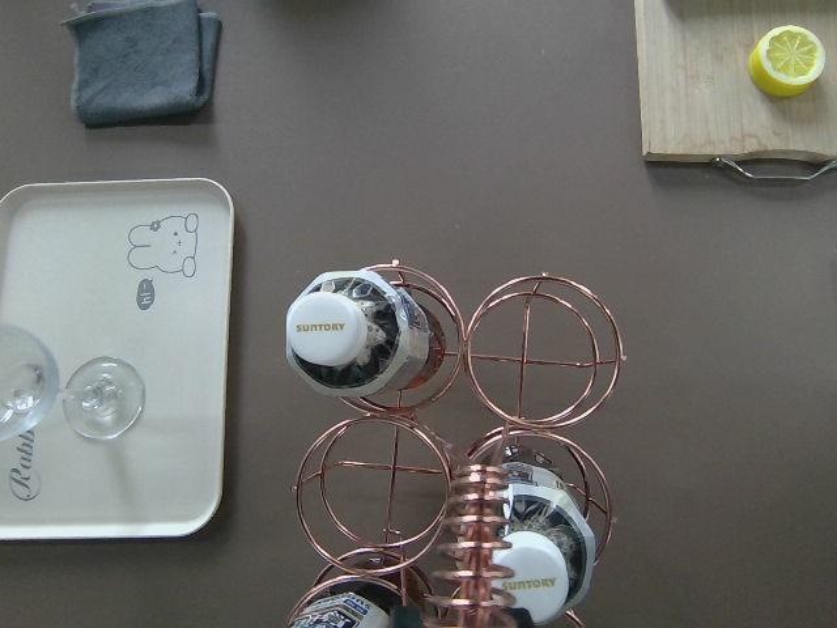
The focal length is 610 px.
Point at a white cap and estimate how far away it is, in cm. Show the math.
Pixel: (323, 323)
Endpoints: (287, 329), (366, 329)
Apparent size = 366 - 287 = 79 px
Actual size ≈ 3.6 cm
Depth = focal length * actual size / apparent size = 610 * 3.6 / 79 = 27.8 cm
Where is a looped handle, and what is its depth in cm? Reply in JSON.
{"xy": [722, 162], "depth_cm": 54.2}
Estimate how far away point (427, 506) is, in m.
0.501
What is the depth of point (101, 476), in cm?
51.3
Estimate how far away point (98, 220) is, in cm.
55.7
